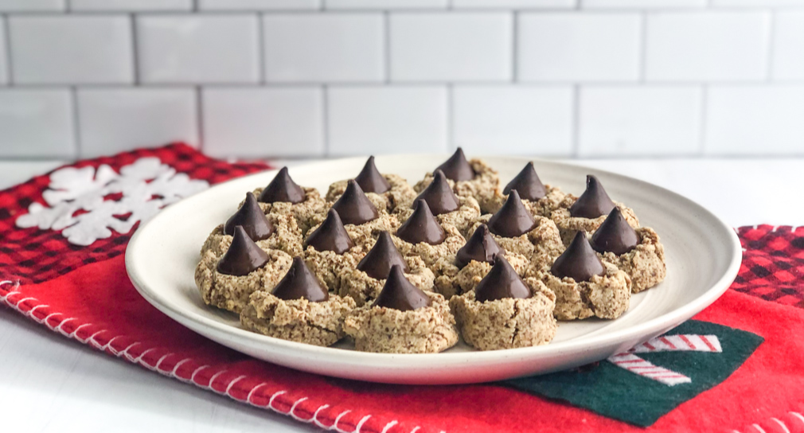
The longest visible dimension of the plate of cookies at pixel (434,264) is 0.28 metres.
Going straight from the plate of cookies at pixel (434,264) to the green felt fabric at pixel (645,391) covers 0.12 metres.
